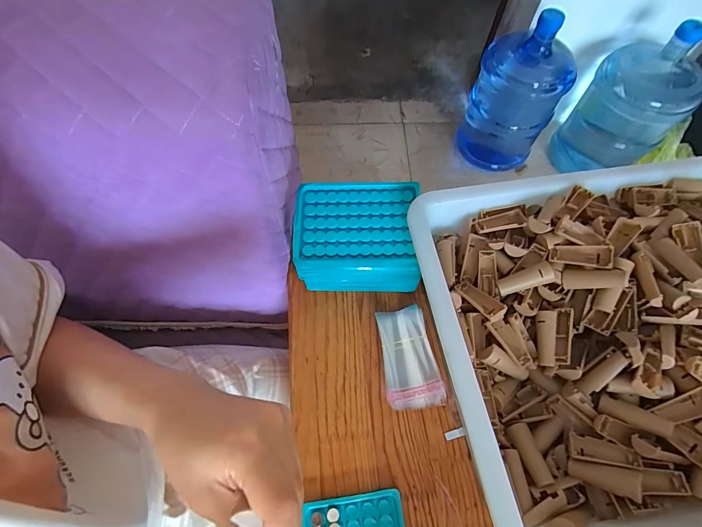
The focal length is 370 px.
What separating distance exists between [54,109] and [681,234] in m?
0.54

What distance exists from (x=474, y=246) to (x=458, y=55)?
1.50 meters

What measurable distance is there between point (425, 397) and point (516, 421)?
0.09m

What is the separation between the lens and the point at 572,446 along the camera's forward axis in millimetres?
319

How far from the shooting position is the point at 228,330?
1.791ft

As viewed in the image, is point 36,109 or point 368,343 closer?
point 36,109

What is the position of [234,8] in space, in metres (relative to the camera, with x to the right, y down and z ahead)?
(-0.095, -0.208, 0.303)

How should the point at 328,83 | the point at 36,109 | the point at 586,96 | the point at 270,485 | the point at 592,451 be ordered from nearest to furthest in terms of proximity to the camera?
the point at 270,485, the point at 36,109, the point at 592,451, the point at 586,96, the point at 328,83

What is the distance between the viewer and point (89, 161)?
291 millimetres

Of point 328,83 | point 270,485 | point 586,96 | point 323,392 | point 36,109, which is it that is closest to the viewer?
point 270,485

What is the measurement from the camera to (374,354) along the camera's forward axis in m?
0.42

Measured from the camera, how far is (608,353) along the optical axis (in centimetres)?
32.7

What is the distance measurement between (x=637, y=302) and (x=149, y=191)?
0.44 m

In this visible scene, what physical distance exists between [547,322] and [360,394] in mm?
202

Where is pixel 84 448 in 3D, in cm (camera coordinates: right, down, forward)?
(-22.0, 15.2, 30.6)

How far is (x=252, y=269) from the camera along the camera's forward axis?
41.8 centimetres

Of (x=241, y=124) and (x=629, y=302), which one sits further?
(x=629, y=302)

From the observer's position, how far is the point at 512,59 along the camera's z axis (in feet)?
3.52

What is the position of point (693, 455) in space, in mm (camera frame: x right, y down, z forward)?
(276, 155, 299)

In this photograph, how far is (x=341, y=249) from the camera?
0.38 meters

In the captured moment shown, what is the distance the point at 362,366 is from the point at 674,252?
12.61 inches

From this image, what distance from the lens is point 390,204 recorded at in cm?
39.7
